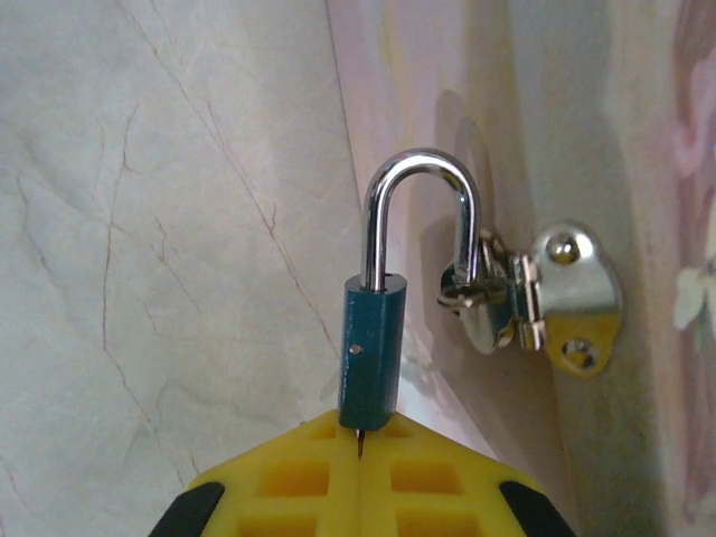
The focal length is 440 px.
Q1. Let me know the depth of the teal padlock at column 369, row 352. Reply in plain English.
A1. 75 millimetres from the camera.

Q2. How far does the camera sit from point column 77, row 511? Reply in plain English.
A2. The depth is 105 millimetres.

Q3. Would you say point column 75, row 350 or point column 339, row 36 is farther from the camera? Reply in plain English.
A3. Point column 339, row 36 is farther.

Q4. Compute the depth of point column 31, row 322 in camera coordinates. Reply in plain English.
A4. I'd estimate 101 millimetres.

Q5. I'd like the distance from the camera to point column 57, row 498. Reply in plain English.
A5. That's 103 millimetres.

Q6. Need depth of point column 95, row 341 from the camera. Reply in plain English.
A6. It's about 106 millimetres away.

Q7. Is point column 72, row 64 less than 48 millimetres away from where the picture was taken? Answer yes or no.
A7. No.

